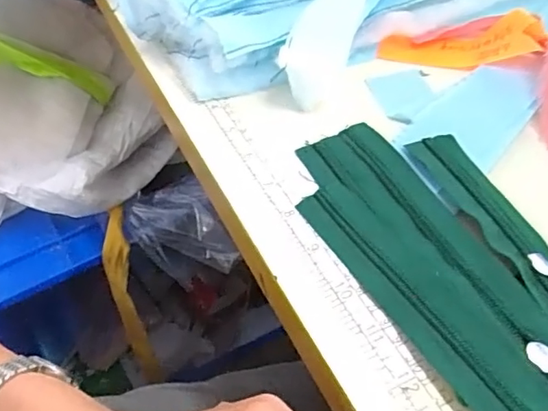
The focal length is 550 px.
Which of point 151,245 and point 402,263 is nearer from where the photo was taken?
point 402,263

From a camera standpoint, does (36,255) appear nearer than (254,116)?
No

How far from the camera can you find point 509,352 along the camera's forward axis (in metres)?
0.252

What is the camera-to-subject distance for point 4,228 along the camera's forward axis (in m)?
0.626

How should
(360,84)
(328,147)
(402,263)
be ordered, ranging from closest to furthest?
(402,263) → (328,147) → (360,84)

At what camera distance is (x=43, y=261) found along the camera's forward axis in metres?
0.596

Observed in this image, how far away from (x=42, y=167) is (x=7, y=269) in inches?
4.68

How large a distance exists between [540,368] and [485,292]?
3.9 centimetres

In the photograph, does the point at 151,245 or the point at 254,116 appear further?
the point at 151,245

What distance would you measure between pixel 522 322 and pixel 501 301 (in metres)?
0.012

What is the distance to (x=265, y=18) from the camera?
396 millimetres

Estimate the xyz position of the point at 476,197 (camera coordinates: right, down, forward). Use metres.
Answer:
(0.109, -0.005, 0.309)

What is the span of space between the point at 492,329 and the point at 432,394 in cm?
4.0

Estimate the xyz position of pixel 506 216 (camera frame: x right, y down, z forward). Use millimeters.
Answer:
(121, 5, 302)

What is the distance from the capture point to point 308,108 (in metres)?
0.361

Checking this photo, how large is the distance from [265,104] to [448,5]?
0.161 metres

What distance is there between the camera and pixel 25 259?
23.40 inches

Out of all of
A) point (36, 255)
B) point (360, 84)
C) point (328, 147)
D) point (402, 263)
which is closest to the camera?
point (402, 263)

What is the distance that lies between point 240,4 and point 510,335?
0.915ft

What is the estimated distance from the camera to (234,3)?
1.288 feet

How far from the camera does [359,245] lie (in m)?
0.298

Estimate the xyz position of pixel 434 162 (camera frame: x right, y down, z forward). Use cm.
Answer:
(9.2, -2.5, 32.4)

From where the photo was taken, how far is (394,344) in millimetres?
266
